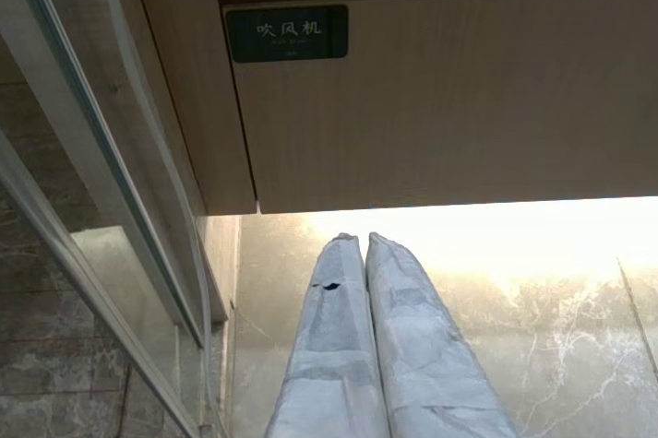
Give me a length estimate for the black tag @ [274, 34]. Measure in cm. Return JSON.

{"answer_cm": 9.8}

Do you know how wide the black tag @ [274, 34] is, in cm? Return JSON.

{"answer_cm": 4.1}

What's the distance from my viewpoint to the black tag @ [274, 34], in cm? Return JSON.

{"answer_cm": 49.7}

